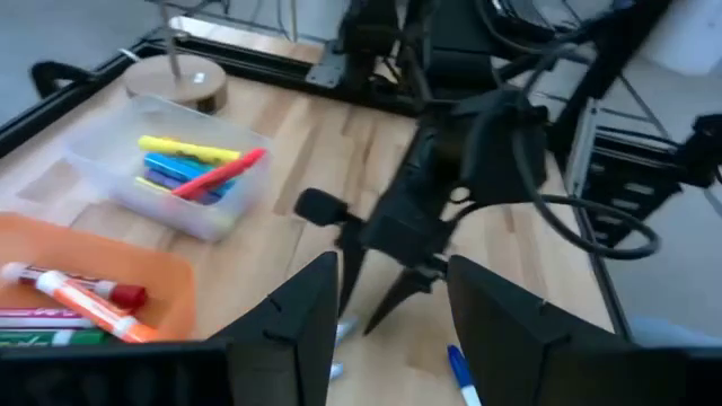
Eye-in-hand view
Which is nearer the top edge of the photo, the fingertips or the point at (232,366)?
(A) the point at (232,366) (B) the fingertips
(B)
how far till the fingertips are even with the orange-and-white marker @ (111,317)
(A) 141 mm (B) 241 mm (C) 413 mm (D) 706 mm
(A)
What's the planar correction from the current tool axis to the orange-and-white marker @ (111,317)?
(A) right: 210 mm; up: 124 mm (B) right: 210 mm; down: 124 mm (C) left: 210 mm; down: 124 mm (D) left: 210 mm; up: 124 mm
(C)
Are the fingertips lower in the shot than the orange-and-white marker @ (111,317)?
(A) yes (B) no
(B)
